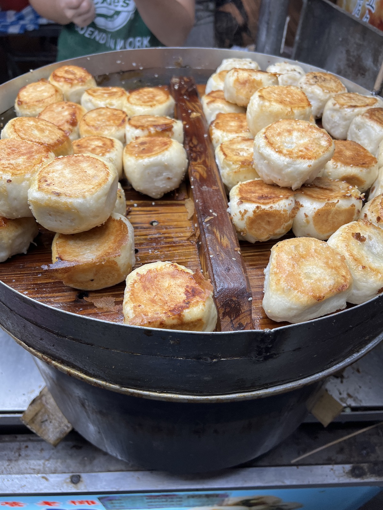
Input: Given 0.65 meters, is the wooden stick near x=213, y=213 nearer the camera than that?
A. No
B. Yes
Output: B
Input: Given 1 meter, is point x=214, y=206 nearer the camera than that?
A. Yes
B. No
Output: A
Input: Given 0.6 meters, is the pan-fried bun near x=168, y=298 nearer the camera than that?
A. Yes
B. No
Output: A
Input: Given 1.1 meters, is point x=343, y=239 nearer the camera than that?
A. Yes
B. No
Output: A
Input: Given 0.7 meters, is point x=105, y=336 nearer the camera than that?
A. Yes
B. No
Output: A
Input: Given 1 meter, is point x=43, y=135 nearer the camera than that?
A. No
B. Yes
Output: B
